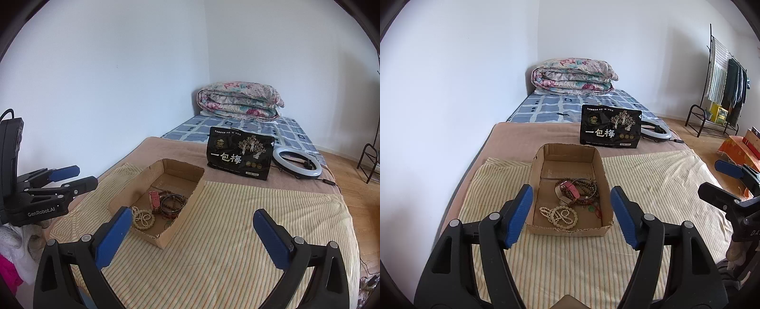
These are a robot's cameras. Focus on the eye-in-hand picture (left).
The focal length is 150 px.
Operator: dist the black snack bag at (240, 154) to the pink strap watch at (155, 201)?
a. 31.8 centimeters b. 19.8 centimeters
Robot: a.
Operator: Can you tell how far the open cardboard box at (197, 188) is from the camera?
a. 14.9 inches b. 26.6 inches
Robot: a.
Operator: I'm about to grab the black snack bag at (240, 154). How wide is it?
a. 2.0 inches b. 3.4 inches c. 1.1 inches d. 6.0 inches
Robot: d.
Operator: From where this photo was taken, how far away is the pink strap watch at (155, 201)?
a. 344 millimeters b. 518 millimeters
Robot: a.
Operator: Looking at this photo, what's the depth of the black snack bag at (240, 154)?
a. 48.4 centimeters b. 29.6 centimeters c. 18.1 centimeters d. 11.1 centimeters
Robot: a.
